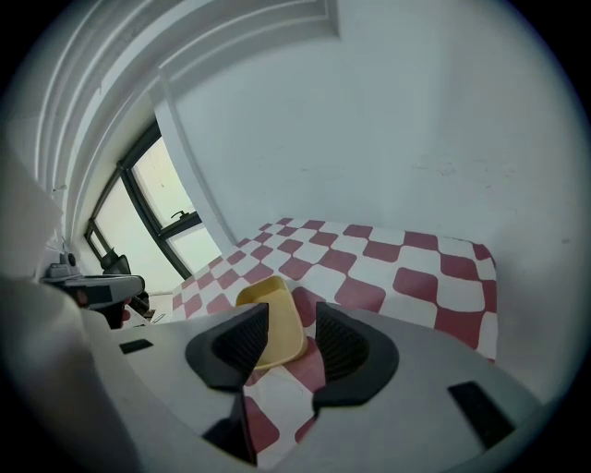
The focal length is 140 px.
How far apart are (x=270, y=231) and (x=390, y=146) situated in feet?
2.122

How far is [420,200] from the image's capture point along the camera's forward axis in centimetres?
41.3

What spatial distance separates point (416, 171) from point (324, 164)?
1.306 feet

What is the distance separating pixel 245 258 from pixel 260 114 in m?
0.638

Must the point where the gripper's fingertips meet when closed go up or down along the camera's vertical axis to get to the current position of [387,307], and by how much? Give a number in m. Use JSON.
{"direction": "down", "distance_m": 0.068}

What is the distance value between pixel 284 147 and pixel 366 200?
1.639 feet

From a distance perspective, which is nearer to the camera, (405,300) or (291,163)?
(405,300)

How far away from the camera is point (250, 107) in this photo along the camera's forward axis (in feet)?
1.626

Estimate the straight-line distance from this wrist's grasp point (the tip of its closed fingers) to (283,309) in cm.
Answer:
18.4

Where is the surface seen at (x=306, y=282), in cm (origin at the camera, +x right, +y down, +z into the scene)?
(2.8, 10.7, 30.4)

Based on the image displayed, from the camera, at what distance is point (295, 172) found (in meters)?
0.646

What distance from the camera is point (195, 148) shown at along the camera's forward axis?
574 mm

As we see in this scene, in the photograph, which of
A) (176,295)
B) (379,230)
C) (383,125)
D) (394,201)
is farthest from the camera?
(394,201)

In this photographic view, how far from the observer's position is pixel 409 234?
30.5 centimetres

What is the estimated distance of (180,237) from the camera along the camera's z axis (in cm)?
115.3

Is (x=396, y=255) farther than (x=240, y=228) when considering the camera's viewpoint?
No

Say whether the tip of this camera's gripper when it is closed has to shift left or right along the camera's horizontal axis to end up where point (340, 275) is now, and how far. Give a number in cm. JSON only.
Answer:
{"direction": "right", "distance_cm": 10.7}

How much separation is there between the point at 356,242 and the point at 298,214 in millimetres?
441

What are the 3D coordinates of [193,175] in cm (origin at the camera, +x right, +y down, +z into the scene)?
(-52.3, -30.6, 60.6)

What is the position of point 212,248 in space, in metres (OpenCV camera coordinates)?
(-0.759, 0.135, 1.201)

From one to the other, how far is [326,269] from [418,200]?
47.2 centimetres

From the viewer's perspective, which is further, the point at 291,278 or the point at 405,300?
the point at 291,278

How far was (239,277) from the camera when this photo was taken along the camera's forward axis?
39.4cm

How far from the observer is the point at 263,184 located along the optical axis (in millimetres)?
678

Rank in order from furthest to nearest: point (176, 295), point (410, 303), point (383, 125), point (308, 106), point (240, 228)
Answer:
point (240, 228)
point (308, 106)
point (383, 125)
point (176, 295)
point (410, 303)

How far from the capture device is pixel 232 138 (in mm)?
563

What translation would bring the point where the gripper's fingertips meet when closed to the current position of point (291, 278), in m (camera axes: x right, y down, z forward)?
(0.001, 0.054, 0.222)
